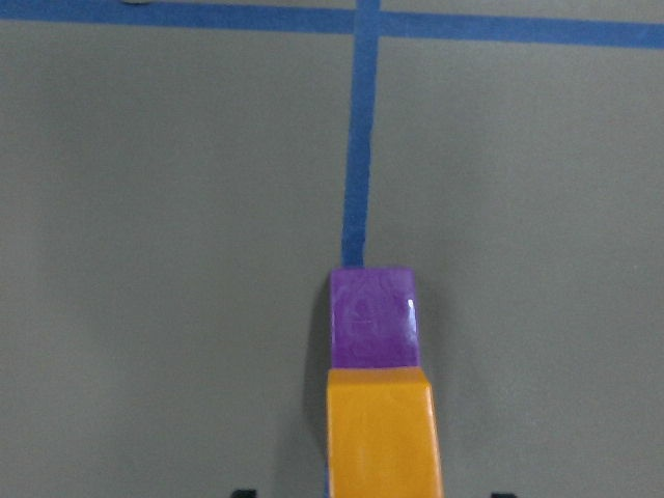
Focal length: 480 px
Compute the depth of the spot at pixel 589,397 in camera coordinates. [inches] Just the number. 7.8
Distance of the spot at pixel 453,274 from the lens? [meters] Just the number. 0.198
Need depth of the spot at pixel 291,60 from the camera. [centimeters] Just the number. 19.7
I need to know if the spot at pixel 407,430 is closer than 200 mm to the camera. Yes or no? Yes
